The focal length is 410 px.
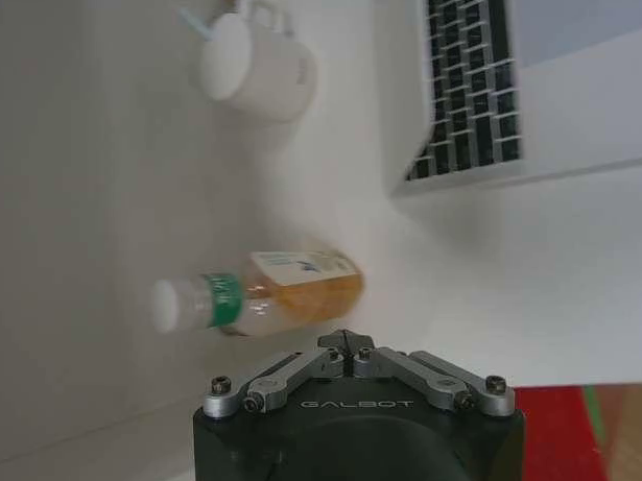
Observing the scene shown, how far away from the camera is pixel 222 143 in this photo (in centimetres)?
48.4

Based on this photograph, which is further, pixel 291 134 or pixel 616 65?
pixel 291 134

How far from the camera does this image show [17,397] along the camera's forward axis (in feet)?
1.07

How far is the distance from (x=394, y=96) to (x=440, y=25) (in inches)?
2.62

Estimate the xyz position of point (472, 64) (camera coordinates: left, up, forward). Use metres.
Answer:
(-0.120, 0.140, 0.326)

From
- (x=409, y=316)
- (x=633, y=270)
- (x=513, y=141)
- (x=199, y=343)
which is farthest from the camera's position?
(x=199, y=343)

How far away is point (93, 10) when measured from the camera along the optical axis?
0.44 metres

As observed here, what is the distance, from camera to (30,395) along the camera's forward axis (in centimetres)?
33.3

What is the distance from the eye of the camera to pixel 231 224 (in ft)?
1.56

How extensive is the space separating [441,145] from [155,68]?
0.32m

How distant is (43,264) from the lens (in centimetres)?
36.2

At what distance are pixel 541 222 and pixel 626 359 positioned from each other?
10.3cm

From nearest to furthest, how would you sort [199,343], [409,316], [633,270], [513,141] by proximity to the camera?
[633,270]
[513,141]
[409,316]
[199,343]

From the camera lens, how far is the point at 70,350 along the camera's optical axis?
363 millimetres

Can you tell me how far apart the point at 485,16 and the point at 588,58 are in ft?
0.28

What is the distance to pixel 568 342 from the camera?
28.2cm

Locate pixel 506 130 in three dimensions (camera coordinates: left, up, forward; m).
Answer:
(-0.139, 0.082, 0.306)

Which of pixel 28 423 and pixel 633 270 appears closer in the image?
pixel 633 270

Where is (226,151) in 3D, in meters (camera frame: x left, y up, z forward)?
(0.111, 0.104, 0.483)

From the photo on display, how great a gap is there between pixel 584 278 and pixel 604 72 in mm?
139

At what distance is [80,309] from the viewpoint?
1.240 ft

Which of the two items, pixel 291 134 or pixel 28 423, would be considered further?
pixel 291 134

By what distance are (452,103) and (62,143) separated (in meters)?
0.36
